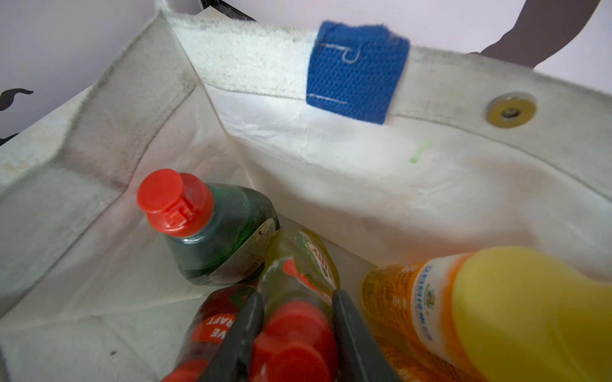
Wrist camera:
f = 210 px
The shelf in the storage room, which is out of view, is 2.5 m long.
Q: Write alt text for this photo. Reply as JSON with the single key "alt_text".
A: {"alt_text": "Dark gripper fingers reaching into a white bag that holds several bottles with colorful caps"}
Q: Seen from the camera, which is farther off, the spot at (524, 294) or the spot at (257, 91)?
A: the spot at (257, 91)
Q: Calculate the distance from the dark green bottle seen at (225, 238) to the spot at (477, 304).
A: 12.7 cm
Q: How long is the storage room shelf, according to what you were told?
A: 2.5 m long
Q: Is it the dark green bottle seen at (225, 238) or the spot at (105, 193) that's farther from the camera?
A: the dark green bottle seen at (225, 238)
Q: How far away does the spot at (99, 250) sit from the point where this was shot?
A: 10.1 cm
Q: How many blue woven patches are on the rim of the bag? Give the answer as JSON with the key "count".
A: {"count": 1}
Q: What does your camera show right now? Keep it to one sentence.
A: My gripper is at a red-capped bottle inside an open white bag, with other bottles around it.
